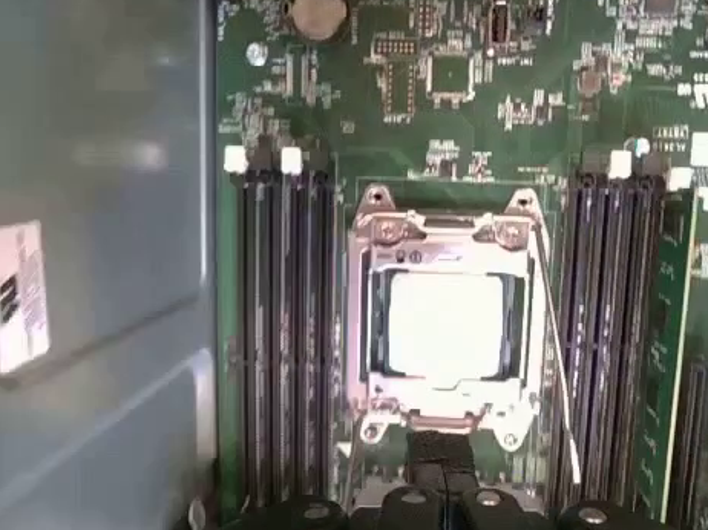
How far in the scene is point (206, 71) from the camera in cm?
22.7

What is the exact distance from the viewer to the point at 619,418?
0.229 meters

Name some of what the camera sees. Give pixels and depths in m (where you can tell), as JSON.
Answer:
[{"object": "slim wire lever", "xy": [561, 372]}, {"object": "cpu cover", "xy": [443, 236], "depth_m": 0.225}]

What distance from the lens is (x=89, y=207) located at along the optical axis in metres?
0.157

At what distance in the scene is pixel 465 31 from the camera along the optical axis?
220 mm

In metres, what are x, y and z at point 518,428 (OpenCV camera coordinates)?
(0.065, 0.065, 0.236)

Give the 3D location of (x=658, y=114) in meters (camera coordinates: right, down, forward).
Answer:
(0.112, -0.055, 0.215)

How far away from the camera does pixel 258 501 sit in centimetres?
25.3

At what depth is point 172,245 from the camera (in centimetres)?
20.8

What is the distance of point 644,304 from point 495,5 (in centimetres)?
12.2

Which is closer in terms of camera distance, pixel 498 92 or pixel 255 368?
pixel 498 92

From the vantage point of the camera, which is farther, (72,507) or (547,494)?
(547,494)

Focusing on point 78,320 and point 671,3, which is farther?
point 671,3

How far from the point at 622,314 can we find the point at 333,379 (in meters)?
0.115

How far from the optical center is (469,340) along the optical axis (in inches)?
9.05

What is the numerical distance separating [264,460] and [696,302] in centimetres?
18.2

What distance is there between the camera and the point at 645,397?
0.724 feet

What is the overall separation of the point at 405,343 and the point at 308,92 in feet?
0.334
